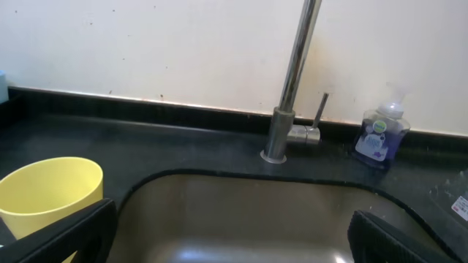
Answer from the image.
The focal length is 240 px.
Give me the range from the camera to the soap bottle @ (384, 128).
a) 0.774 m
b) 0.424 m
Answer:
b)
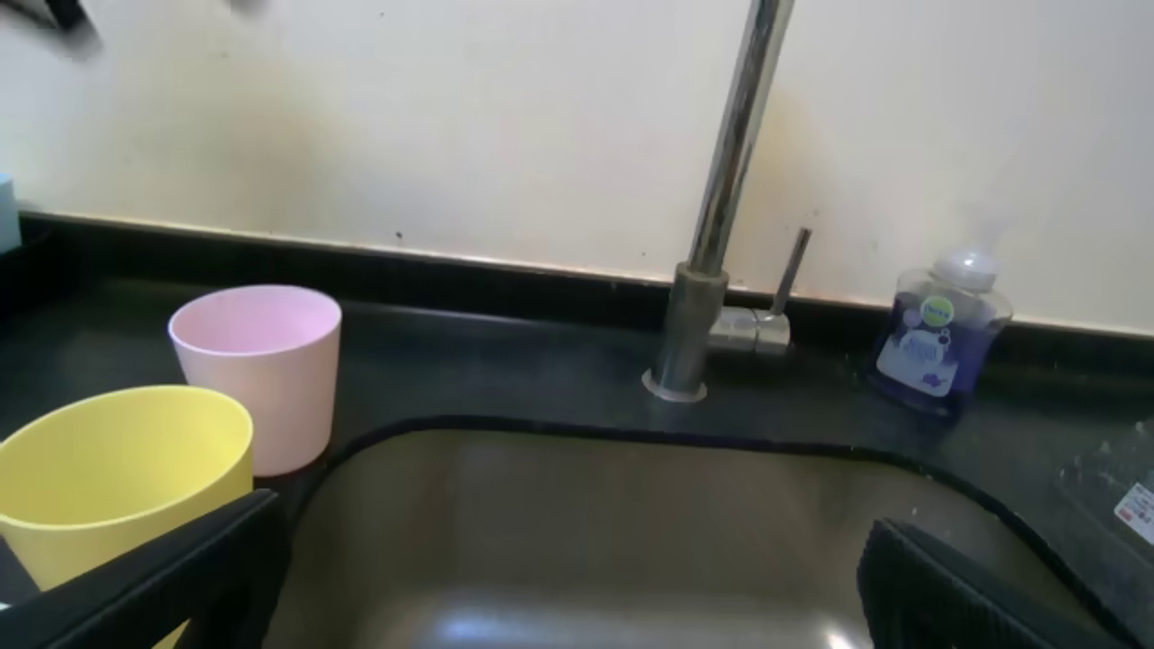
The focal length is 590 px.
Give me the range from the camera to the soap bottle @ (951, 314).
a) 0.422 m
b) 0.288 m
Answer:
a)
